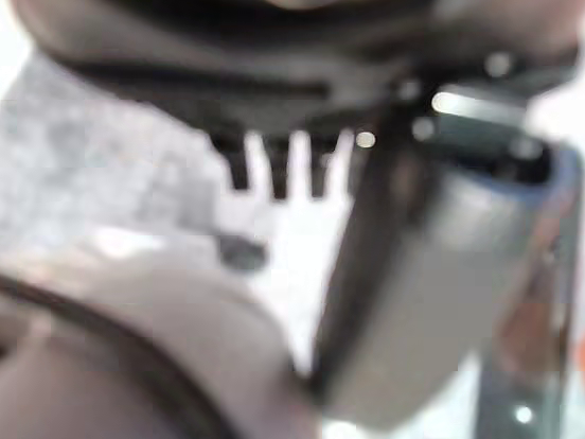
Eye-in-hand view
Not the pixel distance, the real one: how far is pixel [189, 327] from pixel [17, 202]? about 69.4 cm
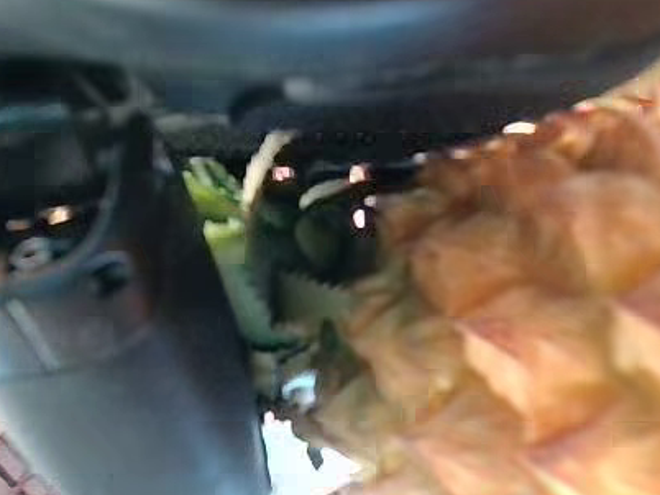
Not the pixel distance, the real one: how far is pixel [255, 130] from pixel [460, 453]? about 5.8 cm
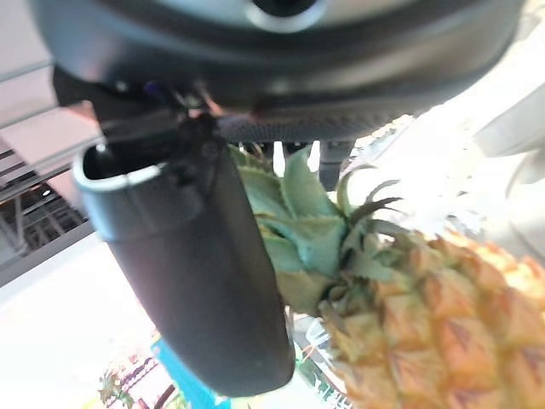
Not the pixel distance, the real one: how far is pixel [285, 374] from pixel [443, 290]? about 7.7 cm
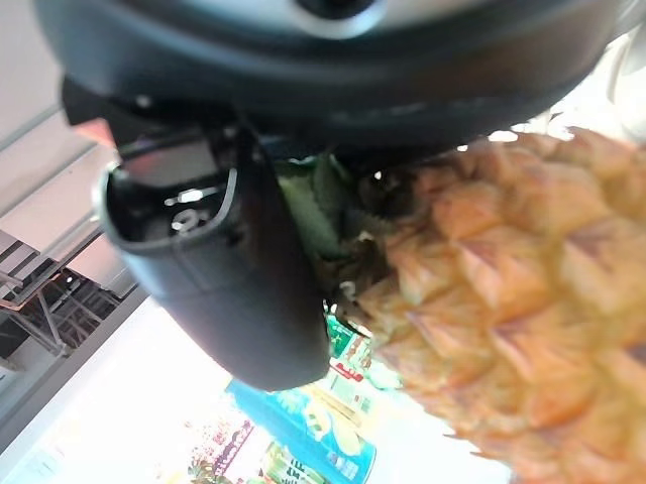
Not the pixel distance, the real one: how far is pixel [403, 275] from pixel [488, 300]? about 2.1 cm
